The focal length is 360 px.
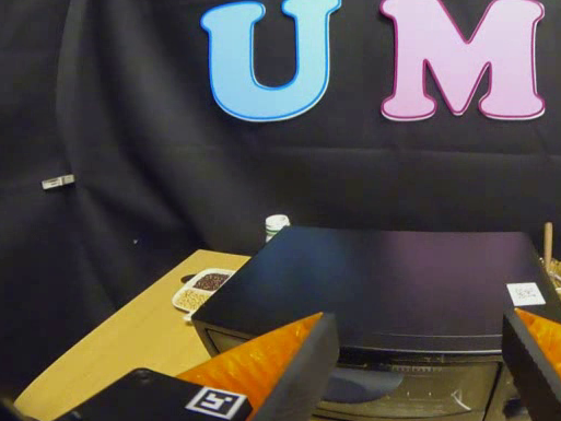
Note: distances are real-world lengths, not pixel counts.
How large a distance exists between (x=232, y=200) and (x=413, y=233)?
1.871ft

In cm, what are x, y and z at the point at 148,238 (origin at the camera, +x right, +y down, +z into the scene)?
(-38.5, 9.8, 97.0)

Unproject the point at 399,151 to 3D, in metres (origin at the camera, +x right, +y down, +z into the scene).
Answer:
(0.249, -0.143, 0.716)

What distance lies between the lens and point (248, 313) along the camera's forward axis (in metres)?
0.303

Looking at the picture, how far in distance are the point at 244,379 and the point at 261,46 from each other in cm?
79.1

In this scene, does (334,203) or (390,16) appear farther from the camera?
(334,203)

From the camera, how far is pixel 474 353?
0.204 meters

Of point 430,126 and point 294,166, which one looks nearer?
point 430,126

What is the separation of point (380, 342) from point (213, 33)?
820 millimetres

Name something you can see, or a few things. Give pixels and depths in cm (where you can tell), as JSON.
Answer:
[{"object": "toaster oven", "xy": [383, 317], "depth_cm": 26.6}, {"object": "small white sticker", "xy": [526, 293], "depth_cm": 24.3}, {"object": "thin wooden stick", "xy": [547, 246]}, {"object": "small white-capped container", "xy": [276, 224]}, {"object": "small tray", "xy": [202, 288]}]

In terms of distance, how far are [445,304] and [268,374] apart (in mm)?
208

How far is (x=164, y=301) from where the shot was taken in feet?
2.225

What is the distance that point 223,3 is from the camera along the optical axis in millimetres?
731

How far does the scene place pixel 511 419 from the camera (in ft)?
0.769

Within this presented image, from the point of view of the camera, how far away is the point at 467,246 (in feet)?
1.126

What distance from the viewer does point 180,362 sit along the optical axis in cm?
49.7

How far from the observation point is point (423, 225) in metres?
0.759

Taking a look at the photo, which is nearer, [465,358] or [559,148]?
[465,358]
